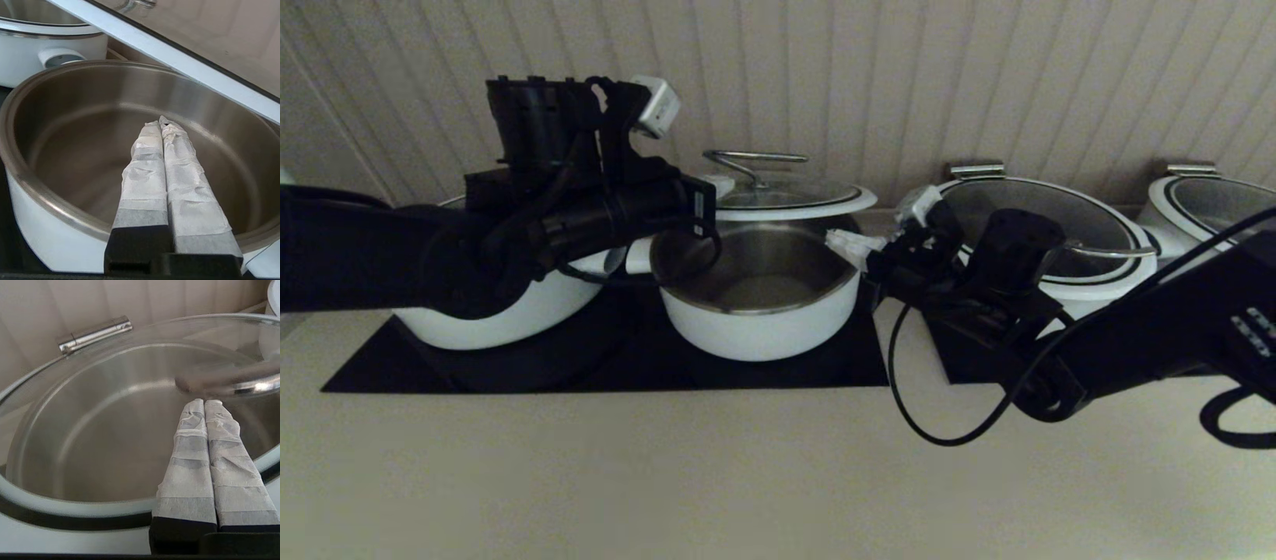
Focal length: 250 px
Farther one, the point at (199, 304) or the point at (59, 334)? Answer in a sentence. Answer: The point at (199, 304) lies farther out.
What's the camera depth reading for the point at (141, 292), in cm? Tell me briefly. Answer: Roughly 44.5 cm from the viewpoint.
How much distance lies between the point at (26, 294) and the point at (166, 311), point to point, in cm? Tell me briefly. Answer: ~23.8 cm
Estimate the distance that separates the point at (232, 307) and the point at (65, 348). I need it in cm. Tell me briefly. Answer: ~39.6 cm
